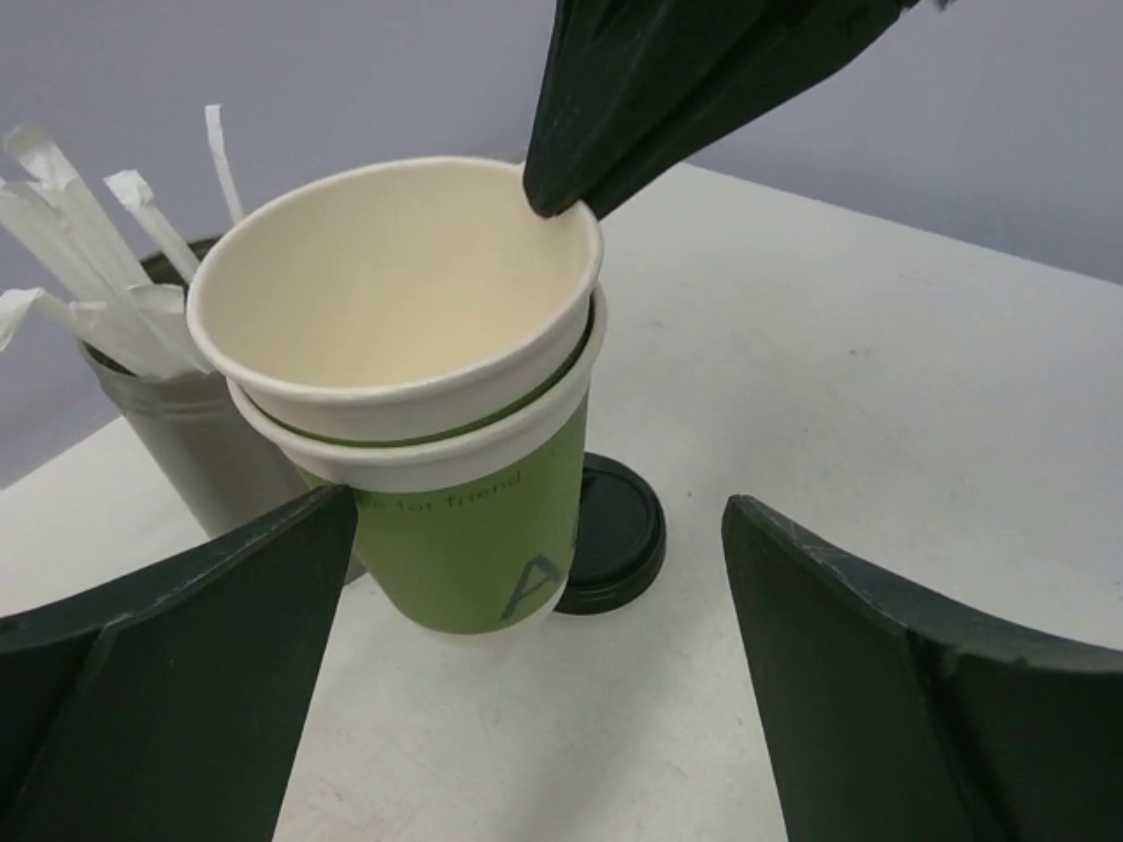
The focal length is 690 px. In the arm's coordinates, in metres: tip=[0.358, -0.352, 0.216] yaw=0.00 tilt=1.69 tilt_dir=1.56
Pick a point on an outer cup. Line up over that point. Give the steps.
Outer cup: pixel (483, 528)
Where the gripper would land: (534, 508)
Offset right in the picture ≈ -0.012 m
Offset up in the picture ≈ 0.004 m
Picture right, in the arm's axes = (cos(yaw), sin(yaw)) = (cos(0.00), sin(0.00)) = (1.000, 0.000)
Picture up, in the arm's axes = (-sin(yaw), cos(yaw)) = (0.000, 1.000)
Move = offset right × picture right + offset up × picture up = -0.012 × (1.000, 0.000) + 0.004 × (0.000, 1.000) = (-0.012, 0.004) m
New position = tip + move = (0.358, -0.352) + (-0.012, 0.004) = (0.346, -0.348) m
Length of the move = √((-0.012)² + 0.004²) = 0.013 m
Lined up to begin with (within 0.02 m)? 0.013 < 0.02, so yes
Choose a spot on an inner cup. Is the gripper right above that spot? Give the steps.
Inner cup: pixel (395, 281)
Where the gripper would land: (534, 508)
Offset right in the picture ≈ -0.038 m
Offset up in the picture ≈ 0.064 m
Picture right, in the arm's axes = (cos(yaw), sin(yaw)) = (cos(0.00), sin(0.00)) = (1.000, 0.000)
Picture up, in the arm's axes = (-sin(yaw), cos(yaw)) = (0.000, 1.000)
Move = offset right × picture right + offset up × picture up = -0.038 × (1.000, 0.000) + 0.064 × (0.000, 1.000) = (-0.038, 0.064) m
New position = tip + move = (0.358, -0.352) + (-0.038, 0.064) = (0.320, -0.288) m
Length of the move = √((-0.038)² + 0.064²) = 0.074 m
Lined up (within 0.02 m)? 0.074 ≥ 0.02, so no
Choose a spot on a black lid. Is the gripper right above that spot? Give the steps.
Black lid: pixel (618, 528)
Where the gripper would land: (534, 508)
Offset right in the picture ≈ 0.028 m
Offset up in the picture ≈ 0.125 m (measured parallel to the ground, though from here the point appears below the landing spot)
Picture right, in the arm's axes = (cos(yaw), sin(yaw)) = (cos(0.00), sin(0.00)) = (1.000, 0.000)
Picture up, in the arm's axes = (-sin(yaw), cos(yaw)) = (0.000, 1.000)
Move = offset right × picture right + offset up × picture up = 0.028 × (1.000, 0.000) + 0.125 × (0.000, 1.000) = (0.028, 0.125) m
New position = tip + move = (0.358, -0.352) + (0.028, 0.125) = (0.386, -0.227) m
Length of the move = √(0.028² + 0.125²) = 0.128 m
Lined up (within 0.02 m)? 0.128 ≥ 0.02, so no
